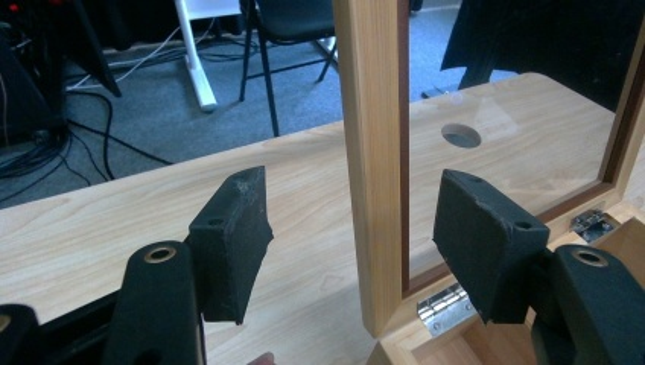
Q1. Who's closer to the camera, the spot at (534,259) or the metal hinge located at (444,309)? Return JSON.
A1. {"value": "spot at (534,259)"}

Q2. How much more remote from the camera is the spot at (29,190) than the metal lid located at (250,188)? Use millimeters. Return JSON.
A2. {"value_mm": null}

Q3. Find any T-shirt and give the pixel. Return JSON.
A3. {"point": null}

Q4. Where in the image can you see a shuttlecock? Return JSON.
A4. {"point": null}

